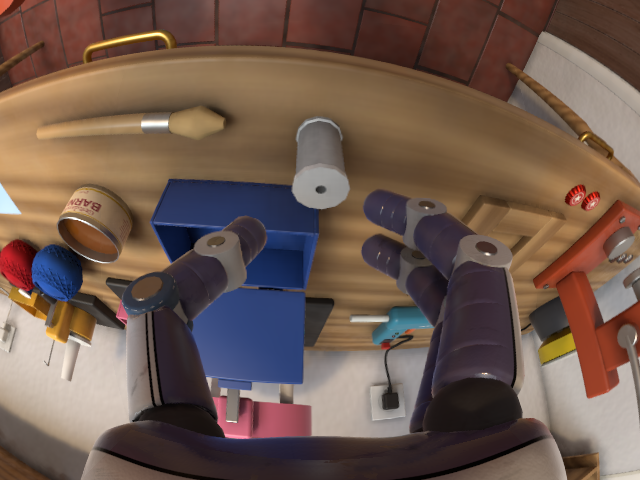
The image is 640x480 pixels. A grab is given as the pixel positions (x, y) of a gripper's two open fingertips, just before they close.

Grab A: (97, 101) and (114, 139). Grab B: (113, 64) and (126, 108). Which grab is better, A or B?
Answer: A

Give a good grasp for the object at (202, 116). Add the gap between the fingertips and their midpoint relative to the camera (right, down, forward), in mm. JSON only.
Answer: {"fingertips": [[108, 98], [120, 139]], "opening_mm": 35, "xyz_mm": [-141, -82, 144]}

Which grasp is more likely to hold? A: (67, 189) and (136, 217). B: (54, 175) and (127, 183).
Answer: A

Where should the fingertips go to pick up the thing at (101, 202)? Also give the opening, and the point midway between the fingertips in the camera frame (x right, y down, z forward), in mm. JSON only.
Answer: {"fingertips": [[69, 181], [142, 229]], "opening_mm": 88, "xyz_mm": [-195, -31, 202]}

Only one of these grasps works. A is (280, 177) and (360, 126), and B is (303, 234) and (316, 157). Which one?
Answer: A

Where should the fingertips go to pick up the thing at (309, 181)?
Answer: [[278, 156], [362, 153]]

